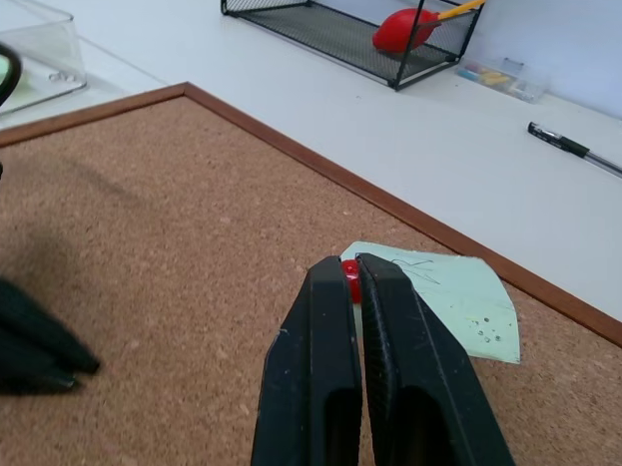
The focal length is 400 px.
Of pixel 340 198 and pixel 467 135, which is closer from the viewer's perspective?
pixel 340 198

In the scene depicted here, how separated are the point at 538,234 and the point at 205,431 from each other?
0.832ft

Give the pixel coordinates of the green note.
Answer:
[449, 293]

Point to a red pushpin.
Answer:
(349,277)

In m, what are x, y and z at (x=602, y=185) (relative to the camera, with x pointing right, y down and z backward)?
(0.266, -0.044, -0.355)

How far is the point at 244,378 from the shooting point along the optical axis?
0.513 feet

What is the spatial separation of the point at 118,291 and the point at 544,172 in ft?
1.18

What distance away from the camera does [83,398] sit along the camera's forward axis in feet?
0.46

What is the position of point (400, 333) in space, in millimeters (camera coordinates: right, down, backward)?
(15, 17, -66)

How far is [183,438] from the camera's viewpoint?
13.7 cm

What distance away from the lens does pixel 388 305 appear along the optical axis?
72 millimetres

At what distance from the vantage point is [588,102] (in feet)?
1.68

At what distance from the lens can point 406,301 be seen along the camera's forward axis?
0.07 m

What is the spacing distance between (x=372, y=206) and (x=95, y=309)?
168mm

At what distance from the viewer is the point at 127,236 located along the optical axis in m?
0.20

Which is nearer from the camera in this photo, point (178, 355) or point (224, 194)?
point (178, 355)

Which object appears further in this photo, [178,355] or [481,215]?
[481,215]

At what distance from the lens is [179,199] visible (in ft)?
0.76

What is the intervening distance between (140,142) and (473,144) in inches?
11.53
